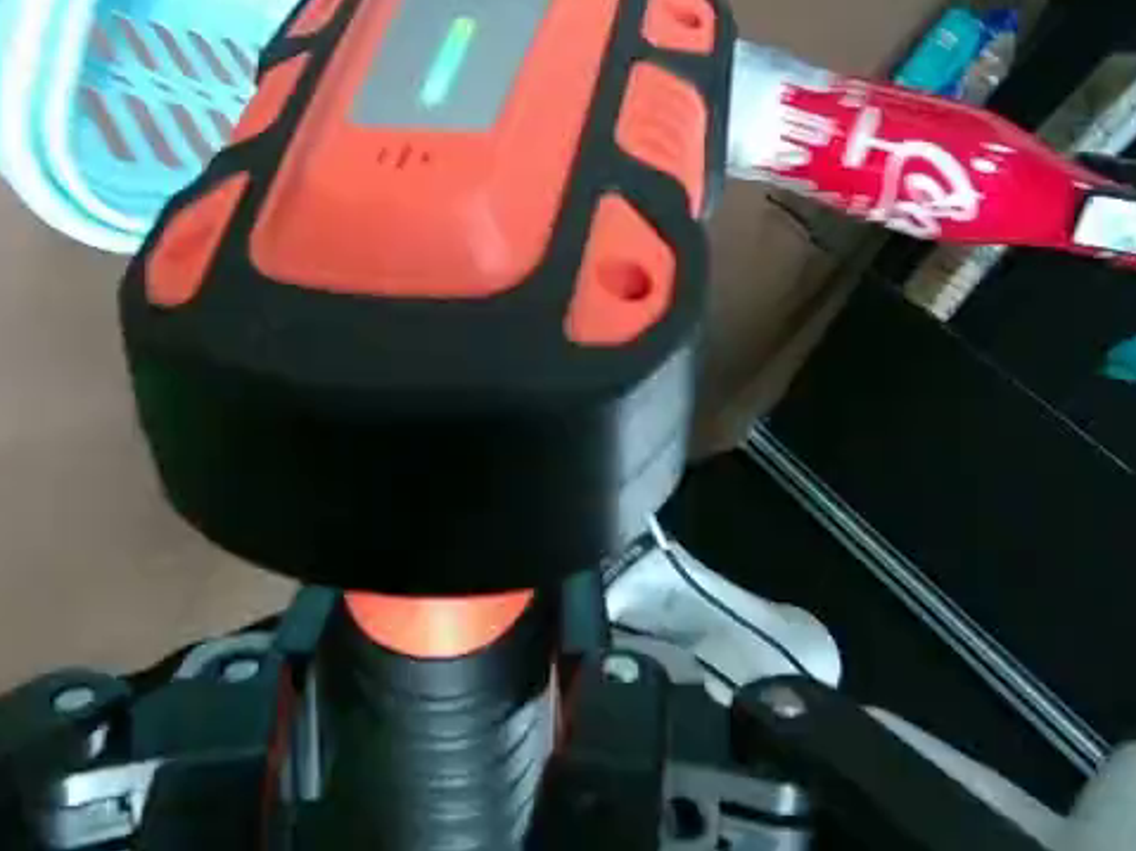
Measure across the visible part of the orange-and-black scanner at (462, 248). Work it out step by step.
Actual size ≈ 6.3 cm
Opposite edges: (168, 210), (706, 281)
Apparent size = √((706 - 168)² + (281 - 210)²) = 543 px
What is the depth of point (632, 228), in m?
0.101
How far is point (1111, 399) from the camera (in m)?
1.097
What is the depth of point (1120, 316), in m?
1.065
